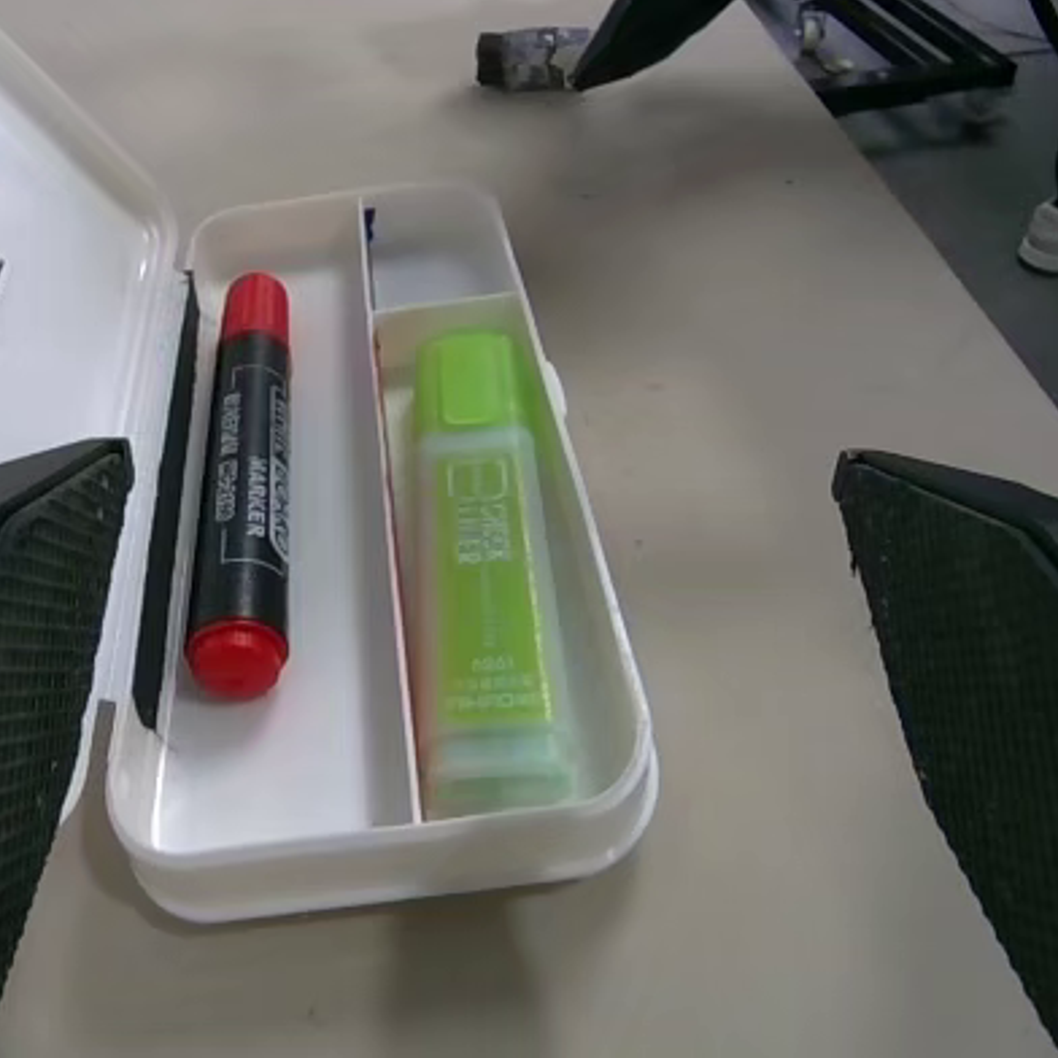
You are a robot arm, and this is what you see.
Looking at this image, is the red cap seen at 238,654 narrow enough for a gripper whose fingers open to 0.28 in?
(A) Yes
(B) No

B

For horizontal centring in the photo, must the red cap seen at 238,654 travel left or right?
(A) right
(B) left

A

